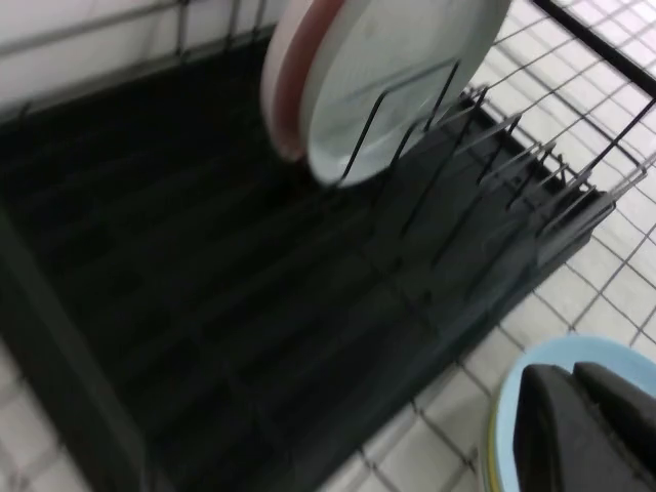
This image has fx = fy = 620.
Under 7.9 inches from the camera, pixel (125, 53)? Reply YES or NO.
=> NO
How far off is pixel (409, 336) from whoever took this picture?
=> 16.6 inches
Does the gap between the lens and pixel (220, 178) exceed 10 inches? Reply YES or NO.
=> YES
